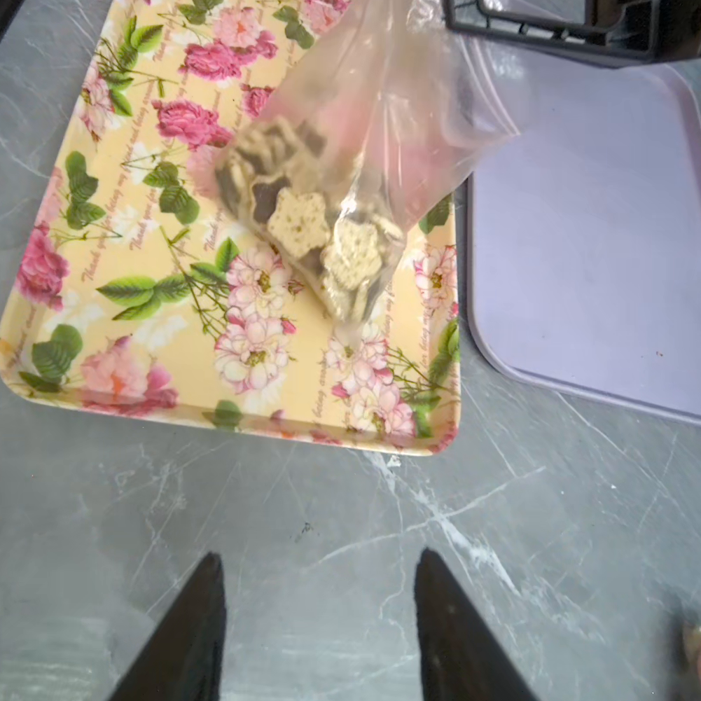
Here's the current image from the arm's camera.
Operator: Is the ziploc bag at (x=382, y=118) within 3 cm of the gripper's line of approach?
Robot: nope
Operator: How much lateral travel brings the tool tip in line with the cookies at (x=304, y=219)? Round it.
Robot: left 1 cm
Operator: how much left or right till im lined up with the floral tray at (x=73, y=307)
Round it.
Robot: left 11 cm
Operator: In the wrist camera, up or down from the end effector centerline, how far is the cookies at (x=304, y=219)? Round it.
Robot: up 2 cm
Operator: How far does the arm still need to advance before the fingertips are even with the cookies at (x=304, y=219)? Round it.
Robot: approximately 16 cm
